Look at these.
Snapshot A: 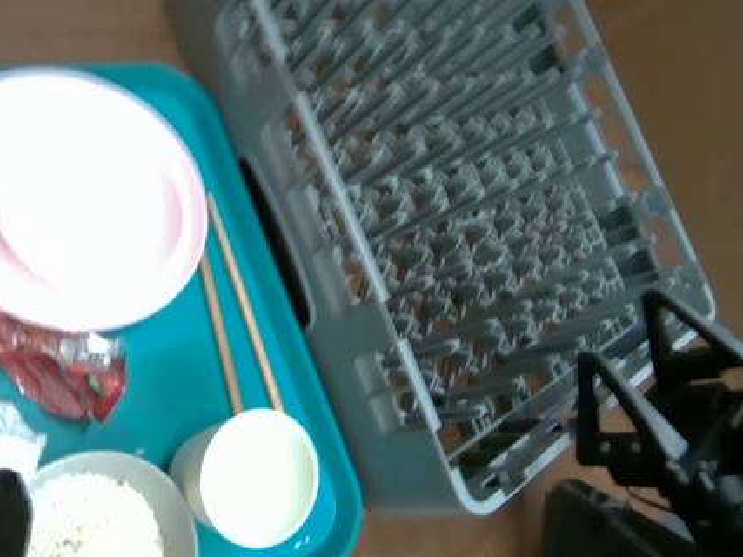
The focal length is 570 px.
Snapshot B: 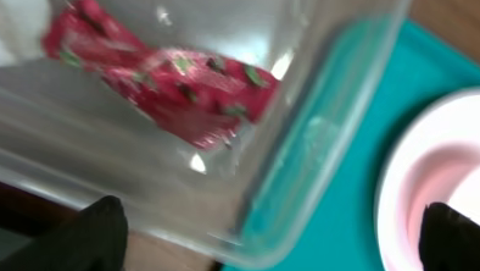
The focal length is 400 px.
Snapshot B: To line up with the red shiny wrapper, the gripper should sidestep left.
